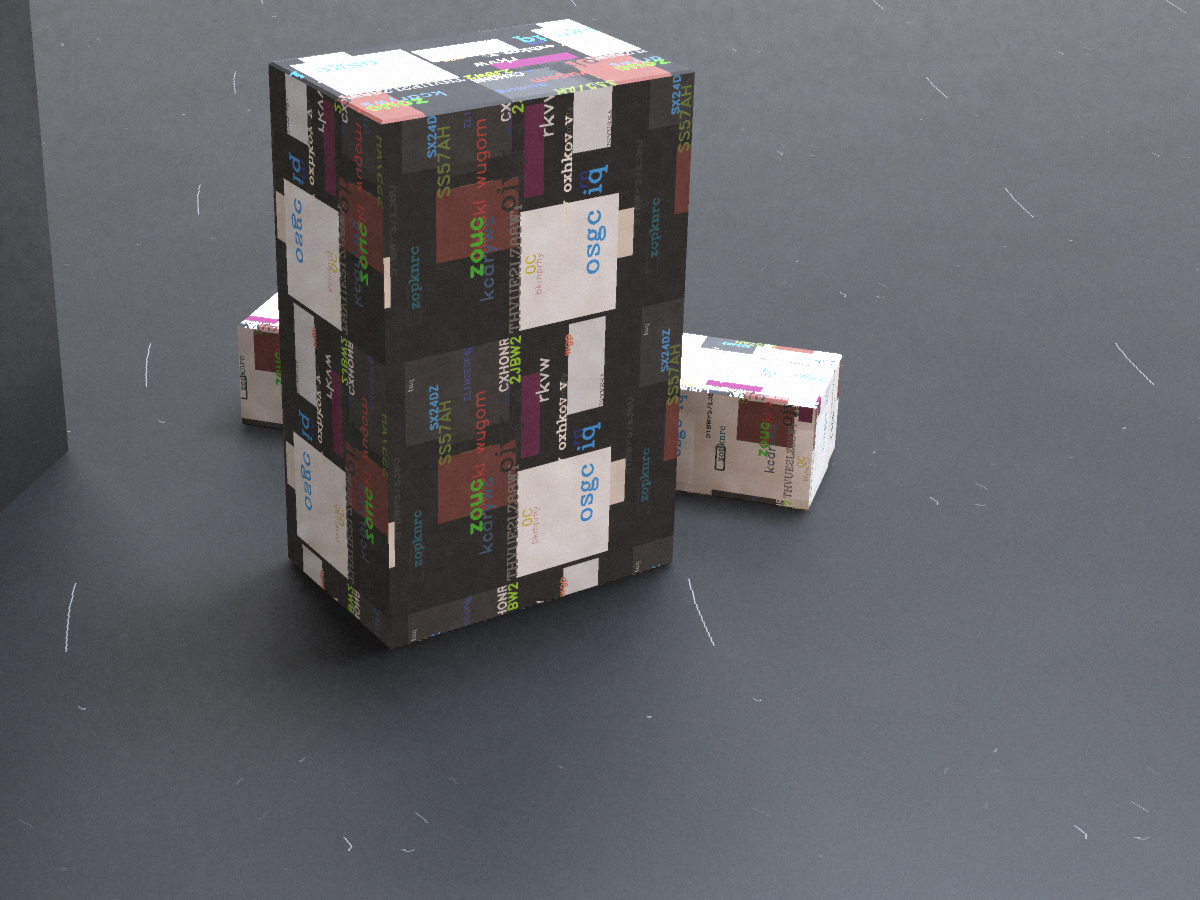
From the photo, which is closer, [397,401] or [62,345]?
[397,401]

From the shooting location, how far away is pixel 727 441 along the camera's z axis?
2.376 feet

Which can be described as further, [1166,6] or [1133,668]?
[1166,6]

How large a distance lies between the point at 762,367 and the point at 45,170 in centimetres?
43.7

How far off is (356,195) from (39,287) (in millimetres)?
174

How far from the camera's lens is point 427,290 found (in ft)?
1.962

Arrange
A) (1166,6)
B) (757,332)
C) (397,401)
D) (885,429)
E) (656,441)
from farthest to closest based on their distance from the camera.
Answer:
1. (1166,6)
2. (757,332)
3. (885,429)
4. (656,441)
5. (397,401)

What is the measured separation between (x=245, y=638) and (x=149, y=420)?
0.525 ft

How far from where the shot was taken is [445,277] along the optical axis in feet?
1.968

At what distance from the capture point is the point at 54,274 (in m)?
0.903

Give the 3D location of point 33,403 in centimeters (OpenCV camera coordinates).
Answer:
(-18.8, -1.5, 72.4)

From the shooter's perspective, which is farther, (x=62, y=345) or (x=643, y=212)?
(x=62, y=345)

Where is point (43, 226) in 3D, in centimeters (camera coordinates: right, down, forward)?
(-18.2, -7.3, 71.5)

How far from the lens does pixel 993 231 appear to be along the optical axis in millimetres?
981

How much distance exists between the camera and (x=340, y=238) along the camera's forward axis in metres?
0.605

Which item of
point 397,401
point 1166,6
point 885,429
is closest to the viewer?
point 397,401

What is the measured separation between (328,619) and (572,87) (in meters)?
0.176

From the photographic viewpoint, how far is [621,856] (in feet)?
1.809

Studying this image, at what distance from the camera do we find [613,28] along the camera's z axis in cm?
128.3

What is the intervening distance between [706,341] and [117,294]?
0.876 ft

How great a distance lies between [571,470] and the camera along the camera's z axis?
25.68 inches

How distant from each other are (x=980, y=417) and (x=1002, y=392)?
0.026m

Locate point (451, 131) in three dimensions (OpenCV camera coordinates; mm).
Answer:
(-40, -85, 583)
